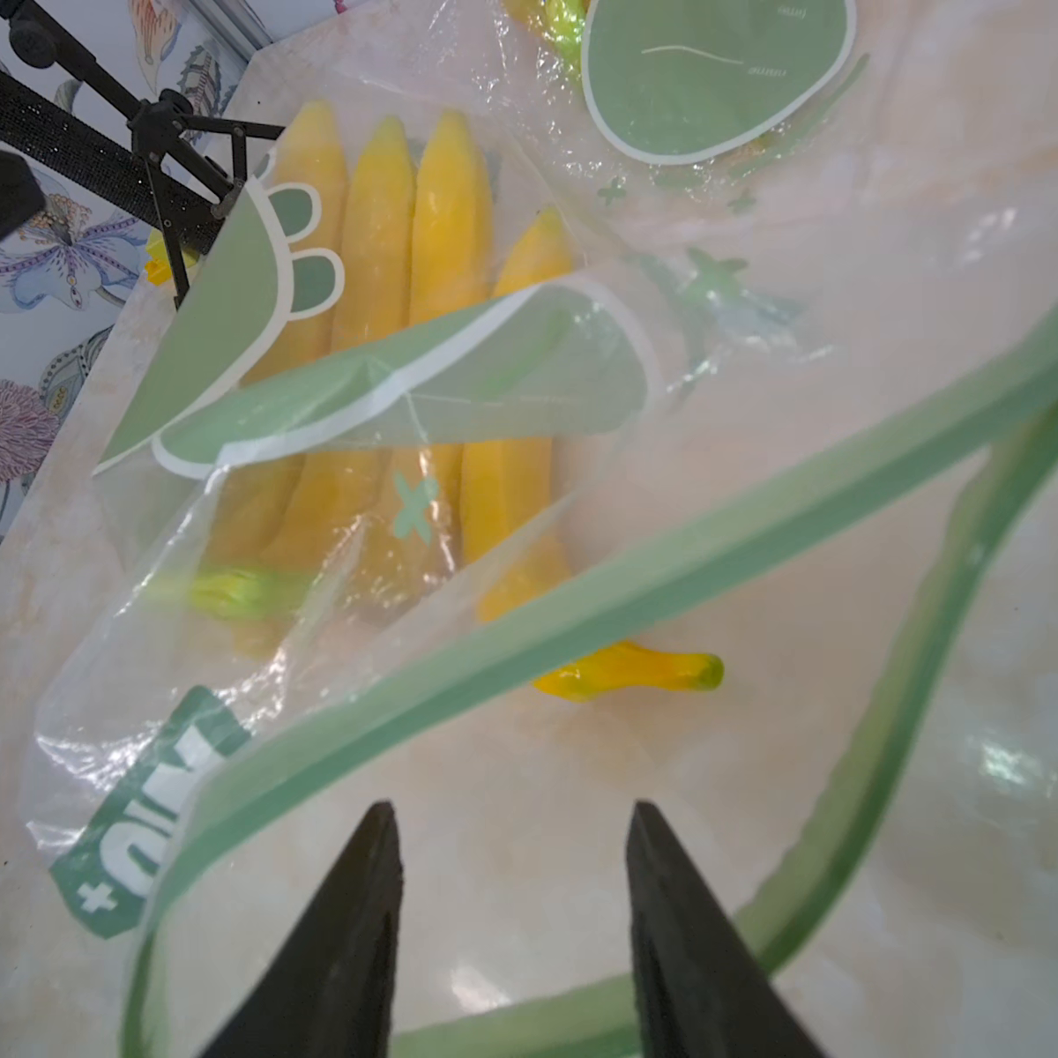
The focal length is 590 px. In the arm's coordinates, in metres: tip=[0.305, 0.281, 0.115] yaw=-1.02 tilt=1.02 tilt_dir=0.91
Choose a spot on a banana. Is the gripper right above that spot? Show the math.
Banana: pixel (691, 670)
Spot straight below the gripper: (698, 833)
Error right in the image ≈ 0.005 m
Error up in the image ≈ 0.043 m
Image right, in the arm's axes = (cos(yaw), sin(yaw)) = (cos(-1.02), sin(-1.02)) = (0.523, -0.852)
Image up, in the arm's axes = (-sin(yaw), cos(yaw)) = (0.852, 0.523)
Move = error right × image right + error up × image up = 0.005 × (0.523, -0.852) + 0.043 × (0.852, 0.523) = (0.039, 0.018) m
Goal = tip + move = (0.305, 0.281) + (0.039, 0.018) = (0.344, 0.299) m
Length of the move = √(0.039² + 0.018²) = 0.043 m
Lined up (within 0.02 m)? 0.043 ≥ 0.02, so no
